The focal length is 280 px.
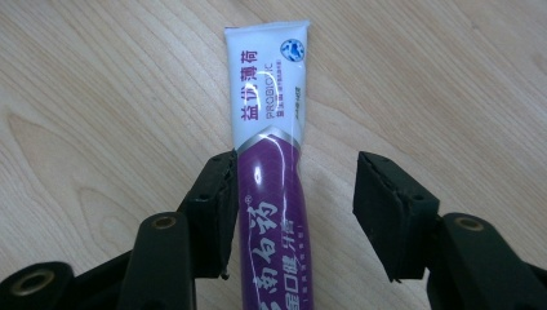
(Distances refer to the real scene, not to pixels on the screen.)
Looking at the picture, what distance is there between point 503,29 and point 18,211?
27.6 centimetres

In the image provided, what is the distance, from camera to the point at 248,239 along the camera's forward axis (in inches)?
4.61

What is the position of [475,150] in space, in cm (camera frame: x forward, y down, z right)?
(14.7, -0.2, 10.7)

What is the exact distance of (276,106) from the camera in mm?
129

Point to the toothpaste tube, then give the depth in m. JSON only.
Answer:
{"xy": [270, 160], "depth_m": 0.123}

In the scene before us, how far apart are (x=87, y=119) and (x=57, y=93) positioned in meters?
0.022

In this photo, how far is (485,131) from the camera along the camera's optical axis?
148 millimetres

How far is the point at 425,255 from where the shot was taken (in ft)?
0.234

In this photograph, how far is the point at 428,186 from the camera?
0.473 ft

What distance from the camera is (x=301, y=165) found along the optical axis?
0.145 metres

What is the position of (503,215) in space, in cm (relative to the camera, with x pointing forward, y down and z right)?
(14.2, 3.1, 11.8)

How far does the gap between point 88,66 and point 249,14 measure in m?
0.093

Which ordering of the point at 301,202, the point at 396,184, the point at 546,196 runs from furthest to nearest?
1. the point at 546,196
2. the point at 301,202
3. the point at 396,184

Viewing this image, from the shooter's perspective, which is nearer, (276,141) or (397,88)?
(276,141)

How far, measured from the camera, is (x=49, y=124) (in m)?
0.147

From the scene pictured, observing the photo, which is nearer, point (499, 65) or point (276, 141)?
point (276, 141)

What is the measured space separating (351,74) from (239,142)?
0.074 metres

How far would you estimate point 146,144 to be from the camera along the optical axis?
146 millimetres
